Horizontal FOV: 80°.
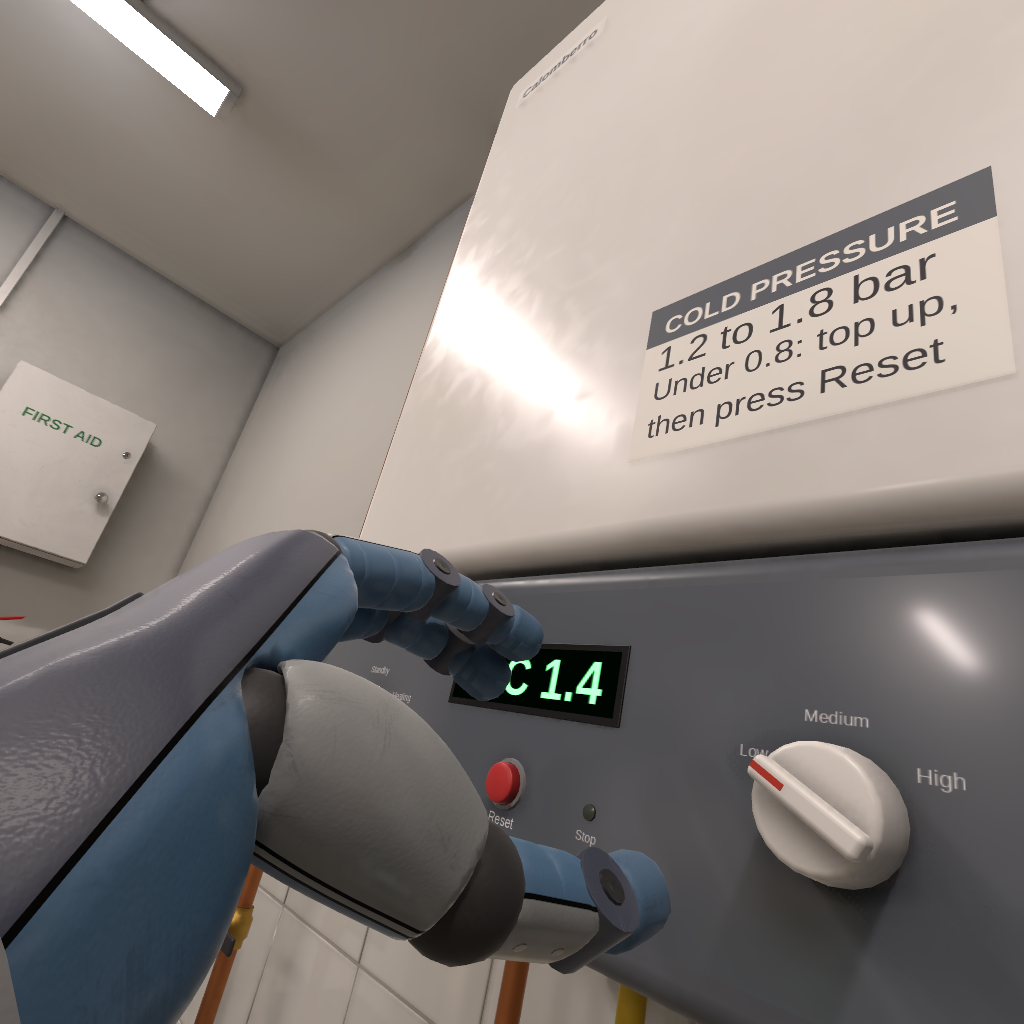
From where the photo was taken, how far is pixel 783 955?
6.47 inches

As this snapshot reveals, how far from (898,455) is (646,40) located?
0.428m

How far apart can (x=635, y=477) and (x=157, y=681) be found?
231 millimetres

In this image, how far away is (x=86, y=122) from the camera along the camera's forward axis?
1543 millimetres

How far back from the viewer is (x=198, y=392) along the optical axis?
2.087m

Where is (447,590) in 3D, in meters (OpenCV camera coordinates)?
(-0.016, 0.019, 0.149)

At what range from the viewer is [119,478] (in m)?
1.759

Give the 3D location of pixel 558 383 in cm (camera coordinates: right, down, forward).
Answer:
(2.7, -7.4, 34.7)

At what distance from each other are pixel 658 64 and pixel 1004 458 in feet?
1.293

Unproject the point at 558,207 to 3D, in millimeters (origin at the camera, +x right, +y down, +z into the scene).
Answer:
(34, -223, 442)

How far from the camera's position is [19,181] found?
1792 mm

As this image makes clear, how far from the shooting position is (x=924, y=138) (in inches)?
9.40

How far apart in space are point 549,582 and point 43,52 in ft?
6.220

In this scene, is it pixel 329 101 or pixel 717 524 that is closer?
pixel 717 524

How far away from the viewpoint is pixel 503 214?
51.1 centimetres

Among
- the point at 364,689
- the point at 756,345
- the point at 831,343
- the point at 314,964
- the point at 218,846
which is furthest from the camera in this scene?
the point at 314,964

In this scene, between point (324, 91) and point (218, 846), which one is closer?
point (218, 846)

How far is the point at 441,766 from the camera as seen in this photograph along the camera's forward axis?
0.268 feet

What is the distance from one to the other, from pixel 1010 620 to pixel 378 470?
1123mm

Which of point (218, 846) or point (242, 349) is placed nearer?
point (218, 846)

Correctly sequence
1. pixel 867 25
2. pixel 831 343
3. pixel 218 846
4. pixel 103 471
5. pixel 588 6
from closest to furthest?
pixel 218 846
pixel 831 343
pixel 867 25
pixel 588 6
pixel 103 471

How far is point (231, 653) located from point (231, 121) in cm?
178.8

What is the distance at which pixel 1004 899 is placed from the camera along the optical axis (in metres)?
0.139
